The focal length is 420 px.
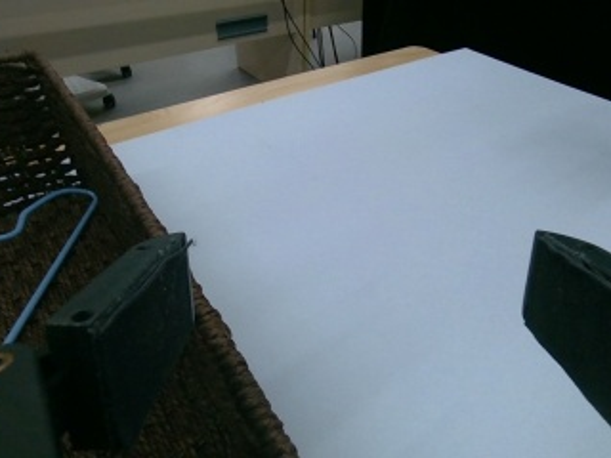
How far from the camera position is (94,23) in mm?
1258

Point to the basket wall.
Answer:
[115, 187]

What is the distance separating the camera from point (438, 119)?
0.488 metres

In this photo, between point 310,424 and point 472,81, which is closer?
point 310,424

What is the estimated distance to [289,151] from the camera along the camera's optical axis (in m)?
0.429

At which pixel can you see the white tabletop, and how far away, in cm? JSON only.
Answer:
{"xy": [407, 172], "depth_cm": 40.2}

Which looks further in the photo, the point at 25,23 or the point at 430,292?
the point at 25,23

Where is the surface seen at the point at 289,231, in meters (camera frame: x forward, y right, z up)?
(0.336, -0.013, -0.002)

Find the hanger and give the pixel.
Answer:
(58, 260)

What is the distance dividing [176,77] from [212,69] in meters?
0.193

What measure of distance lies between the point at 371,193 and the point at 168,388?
233 mm

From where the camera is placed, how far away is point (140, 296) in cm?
7.4

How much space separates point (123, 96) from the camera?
6.182 ft

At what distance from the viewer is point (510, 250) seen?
323 mm

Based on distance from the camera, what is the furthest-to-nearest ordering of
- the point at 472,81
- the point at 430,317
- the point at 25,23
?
the point at 25,23, the point at 472,81, the point at 430,317

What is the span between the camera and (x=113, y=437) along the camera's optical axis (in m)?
0.067

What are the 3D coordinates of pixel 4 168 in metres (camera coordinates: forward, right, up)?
(0.328, -0.235, 0.047)

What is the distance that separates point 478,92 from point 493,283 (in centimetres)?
35.1

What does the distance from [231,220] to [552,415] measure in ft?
0.844

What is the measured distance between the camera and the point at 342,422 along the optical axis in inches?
8.71
